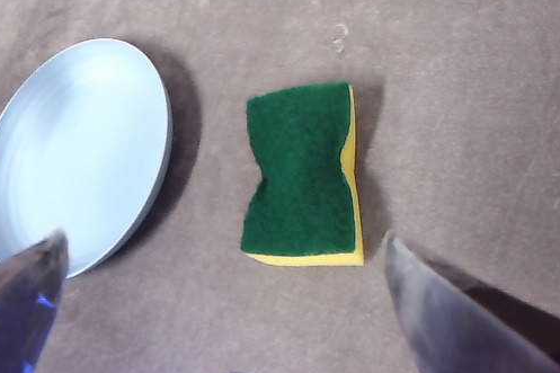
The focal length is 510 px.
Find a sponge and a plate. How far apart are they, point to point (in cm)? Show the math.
Sponge: at (302, 222), depth ≈ 27.5 cm
Plate: at (74, 161), depth ≈ 42.1 cm
Offset across the image ≈ 17.0 cm
Depth offset = 42.1 − 27.5 = 14.6 cm
Distance = √(offset across the image² + depth offset²) = √(17.0² + 14.6²) = 22.4 cm
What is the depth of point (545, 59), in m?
0.272
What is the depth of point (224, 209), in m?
0.341
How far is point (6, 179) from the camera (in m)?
0.450
